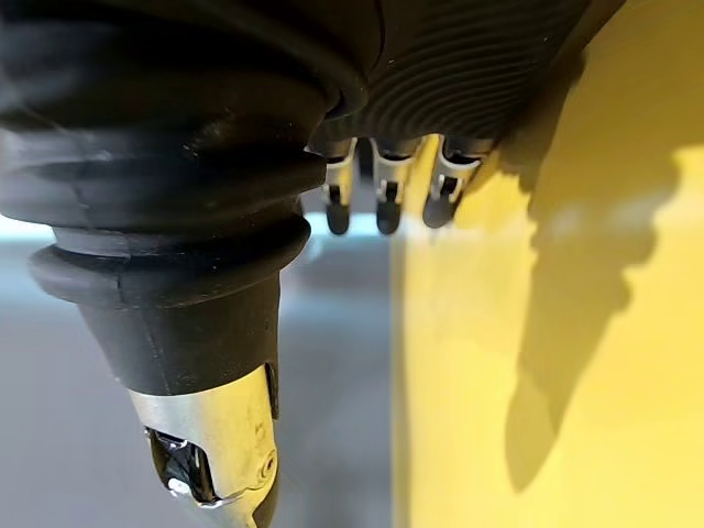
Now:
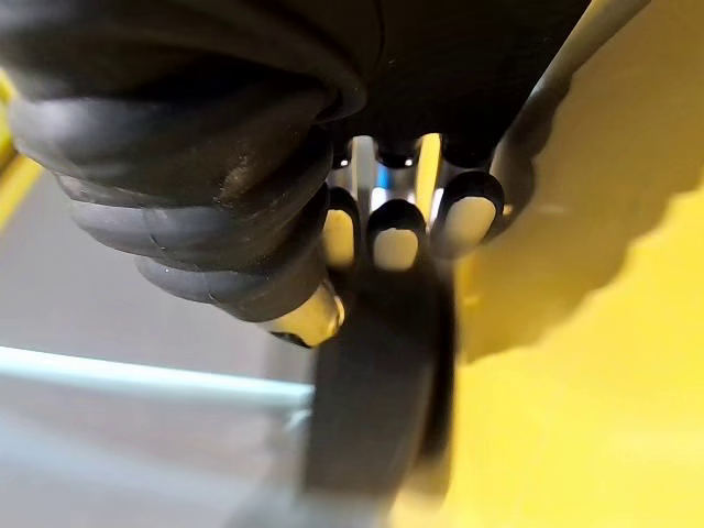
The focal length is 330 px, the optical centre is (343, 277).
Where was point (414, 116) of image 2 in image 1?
on the gripper
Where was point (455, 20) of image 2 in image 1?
on the gripper
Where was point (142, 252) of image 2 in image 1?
on the gripper
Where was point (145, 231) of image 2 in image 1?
on the gripper
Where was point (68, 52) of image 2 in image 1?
on the gripper
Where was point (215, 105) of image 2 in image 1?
on the gripper
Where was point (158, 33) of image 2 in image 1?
on the gripper
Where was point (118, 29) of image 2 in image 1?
on the gripper
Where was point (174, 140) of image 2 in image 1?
on the gripper
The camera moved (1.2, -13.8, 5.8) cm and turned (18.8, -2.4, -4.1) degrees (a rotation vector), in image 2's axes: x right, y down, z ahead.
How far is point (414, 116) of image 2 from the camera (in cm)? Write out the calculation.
Match in image 1: it moves with the camera, so can't triangulate
Depth ≈ 9.4 cm
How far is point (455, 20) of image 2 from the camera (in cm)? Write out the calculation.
Match in image 1: it moves with the camera, so can't triangulate
Depth ≈ 6.6 cm
